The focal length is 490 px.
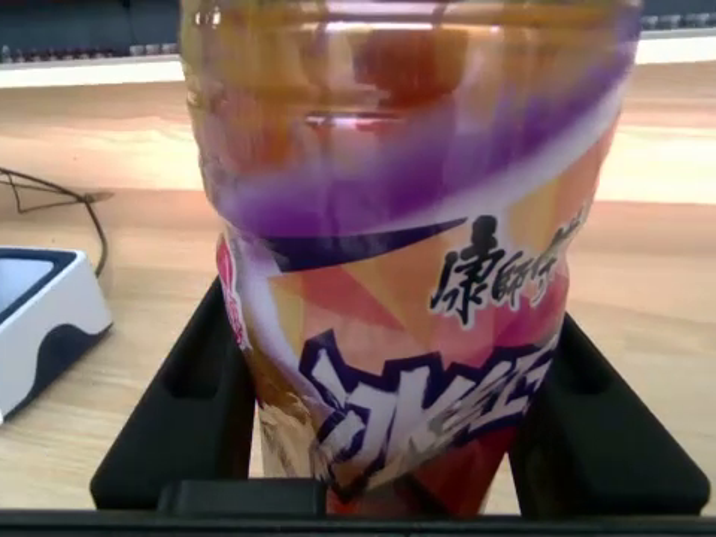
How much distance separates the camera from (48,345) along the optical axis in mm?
312

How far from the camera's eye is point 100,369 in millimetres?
343

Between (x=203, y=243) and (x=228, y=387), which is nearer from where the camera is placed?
(x=228, y=387)

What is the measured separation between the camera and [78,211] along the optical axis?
0.634 metres

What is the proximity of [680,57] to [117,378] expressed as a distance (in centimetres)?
51.6

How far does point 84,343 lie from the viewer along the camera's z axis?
348 millimetres

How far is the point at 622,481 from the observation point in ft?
0.225

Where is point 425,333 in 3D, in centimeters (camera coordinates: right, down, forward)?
(0.9, 0.9, 6.9)

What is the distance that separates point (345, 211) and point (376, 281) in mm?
11

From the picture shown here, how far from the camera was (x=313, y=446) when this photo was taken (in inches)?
3.30

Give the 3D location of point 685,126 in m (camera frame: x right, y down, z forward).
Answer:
(0.315, -0.138, 0.488)

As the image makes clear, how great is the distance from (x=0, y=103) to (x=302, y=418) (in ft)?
2.760

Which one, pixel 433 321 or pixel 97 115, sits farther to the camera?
pixel 97 115

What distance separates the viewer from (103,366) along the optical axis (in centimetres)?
34.5

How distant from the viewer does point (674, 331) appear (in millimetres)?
348

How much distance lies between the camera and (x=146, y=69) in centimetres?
54.3

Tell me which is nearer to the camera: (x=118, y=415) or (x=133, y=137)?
(x=118, y=415)

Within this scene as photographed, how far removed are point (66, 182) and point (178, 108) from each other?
0.793 ft

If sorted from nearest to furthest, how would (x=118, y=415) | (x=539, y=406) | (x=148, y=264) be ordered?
(x=539, y=406) → (x=118, y=415) → (x=148, y=264)

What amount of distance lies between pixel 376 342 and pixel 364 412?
1.3 centimetres

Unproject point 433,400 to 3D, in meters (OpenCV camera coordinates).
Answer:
(0.011, 0.020, 0.075)

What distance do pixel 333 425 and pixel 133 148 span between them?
0.704 m

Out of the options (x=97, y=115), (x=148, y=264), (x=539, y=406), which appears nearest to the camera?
(x=539, y=406)
